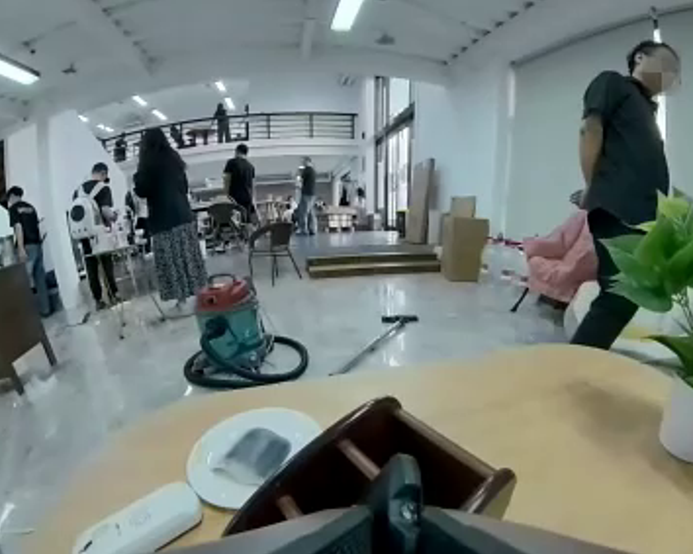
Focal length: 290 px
Where along the depth axis is the spot at pixel column 188, row 347, counting from the camera? Roughly is fine.
About 6ft.

does the spot at pixel column 513, row 220 sit closer to the lens than the remote at column 394, row 521 does
Reply YES or NO.
NO

How much distance separates the camera from the spot at pixel column 439, row 417? Roughly is fine.
Roughly 1ft from the viewpoint.

Depth-wise, how much farther is the spot at pixel column 365, row 171 than the spot at pixel column 316, row 394? Roughly is fine.
About 19ft.

Depth-wise, the spot at pixel column 216, row 312 or the spot at pixel column 435, row 128: which comes first?
The nearer one is the spot at pixel column 216, row 312.

